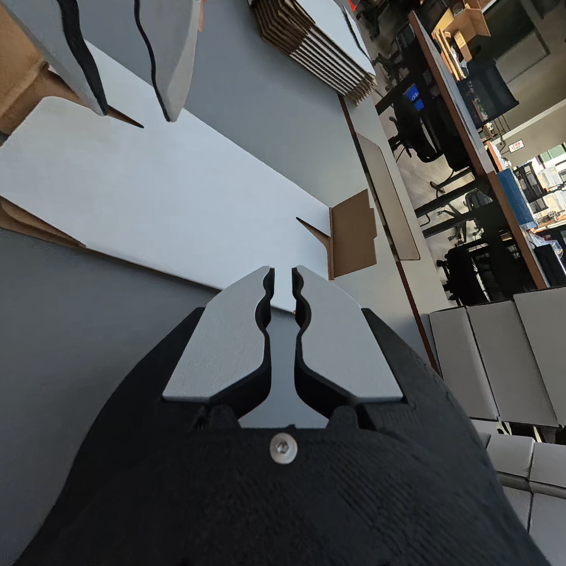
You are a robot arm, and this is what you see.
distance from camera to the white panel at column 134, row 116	17 centimetres
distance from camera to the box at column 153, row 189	17 centimetres
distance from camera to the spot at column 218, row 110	23 centimetres
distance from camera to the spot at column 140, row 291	14 centimetres
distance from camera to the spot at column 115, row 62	18 centimetres
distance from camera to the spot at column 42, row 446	10 centimetres
